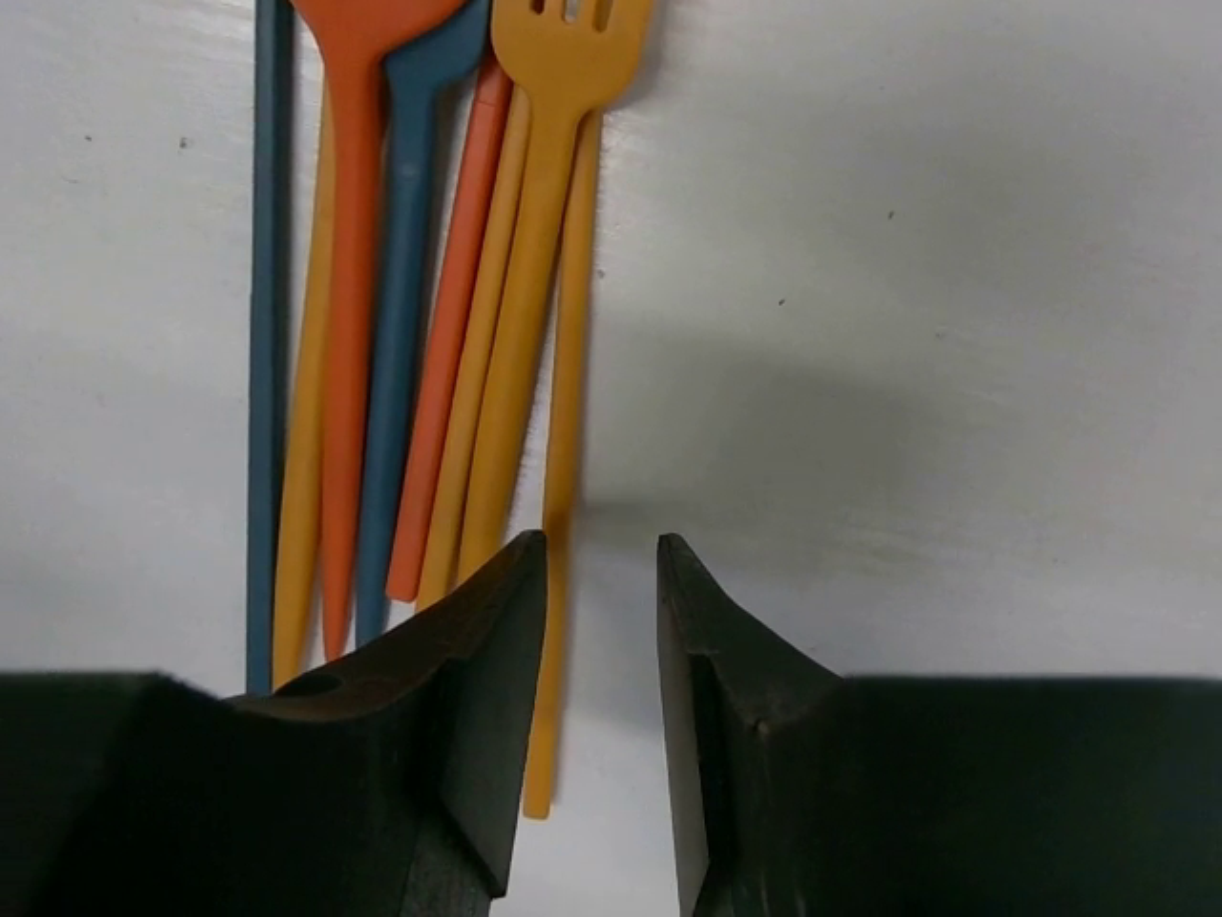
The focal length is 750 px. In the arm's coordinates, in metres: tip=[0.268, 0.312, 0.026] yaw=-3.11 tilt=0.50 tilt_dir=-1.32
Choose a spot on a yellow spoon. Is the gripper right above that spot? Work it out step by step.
Yellow spoon: pixel (302, 467)
Spot straight below the gripper: (605, 529)
Gap right in the image ~ -0.062 m
Gap up in the image ~ 0.014 m
Image right, in the arm's axes = (cos(yaw), sin(yaw)) = (cos(-3.11), sin(-3.11)) = (-1.000, -0.032)
Image up, in the arm's axes = (-sin(yaw), cos(yaw)) = (0.032, -1.000)
Move = gap right * image right + gap up * image up = -0.062 * (-1.000, -0.032) + 0.014 * (0.032, -1.000) = (0.062, -0.012) m
Goal = tip + move = (0.268, 0.312) + (0.062, -0.012) = (0.330, 0.300) m
Length of the move = sqrt(0.062**2 + (-0.012)**2) = 0.063 m
Lined up (within 0.02 m)? 0.063 >= 0.02, so no
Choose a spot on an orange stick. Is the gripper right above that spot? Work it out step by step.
Orange stick: pixel (489, 109)
Spot straight below the gripper: (605, 529)
Gap right in the image ~ -0.017 m
Gap up in the image ~ 0.081 m
Image right, in the arm's axes = (cos(yaw), sin(yaw)) = (cos(-3.11), sin(-3.11)) = (-1.000, -0.032)
Image up, in the arm's axes = (-sin(yaw), cos(yaw)) = (0.032, -1.000)
Move = gap right * image right + gap up * image up = -0.017 * (-1.000, -0.032) + 0.081 * (0.032, -1.000) = (0.020, -0.080) m
Goal = tip + move = (0.268, 0.312) + (0.020, -0.080) = (0.288, 0.232) m
Length of the move = sqrt(0.020**2 + (-0.080)**2) = 0.082 m
Lined up (within 0.02 m)? 0.082 >= 0.02, so no
